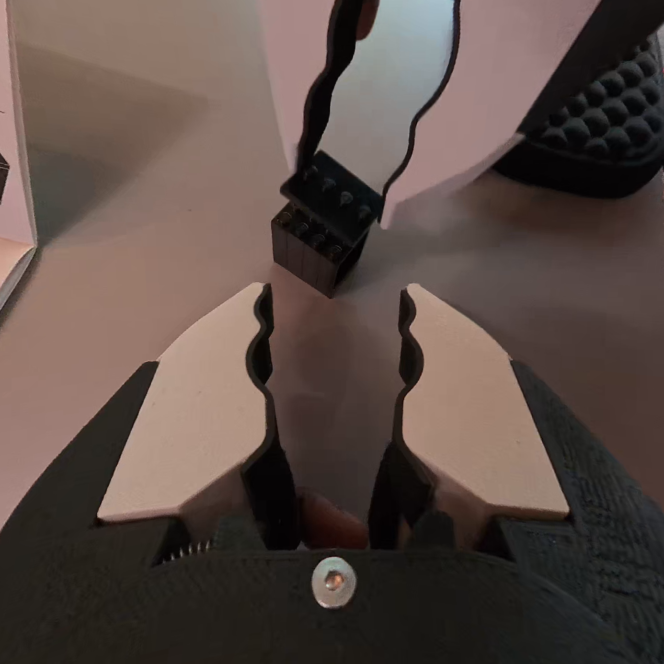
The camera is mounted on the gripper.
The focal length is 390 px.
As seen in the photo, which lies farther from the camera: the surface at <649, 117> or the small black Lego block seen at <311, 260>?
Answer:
The surface at <649, 117> is farther.
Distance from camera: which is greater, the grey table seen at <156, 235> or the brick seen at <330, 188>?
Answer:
The grey table, it's more distant.
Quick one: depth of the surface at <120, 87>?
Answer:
Close to 7.8 in.
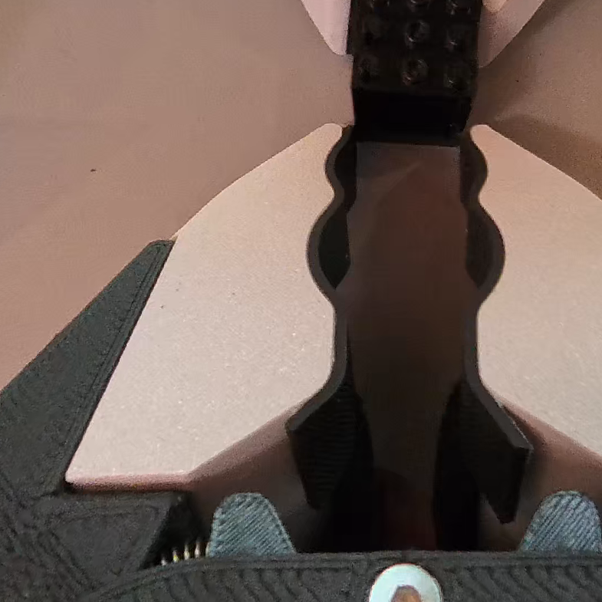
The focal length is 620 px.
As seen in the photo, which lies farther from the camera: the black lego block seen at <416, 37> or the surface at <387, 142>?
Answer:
The surface at <387, 142> is farther.
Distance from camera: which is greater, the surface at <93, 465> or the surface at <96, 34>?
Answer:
The surface at <96, 34>, it's more distant.
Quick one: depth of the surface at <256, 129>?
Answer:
Close to 5.7 in.
